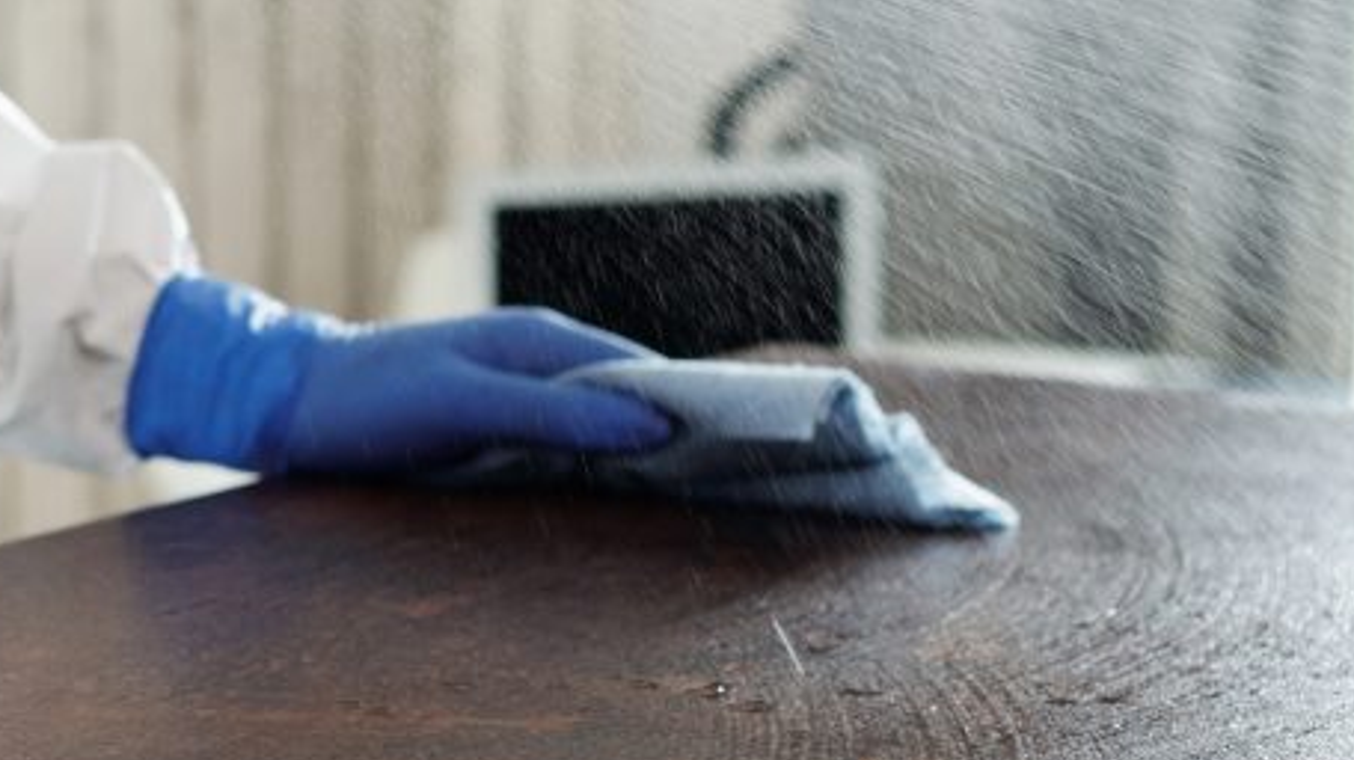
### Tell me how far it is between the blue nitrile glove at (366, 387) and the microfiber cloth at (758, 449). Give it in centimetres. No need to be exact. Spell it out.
Fourteen centimetres

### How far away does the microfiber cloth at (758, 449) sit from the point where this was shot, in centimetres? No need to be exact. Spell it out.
One hundred forty-one centimetres

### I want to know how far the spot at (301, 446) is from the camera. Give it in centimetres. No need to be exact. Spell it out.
One hundred fifty centimetres

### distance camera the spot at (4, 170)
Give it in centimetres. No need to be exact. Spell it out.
One hundred sixty-six centimetres

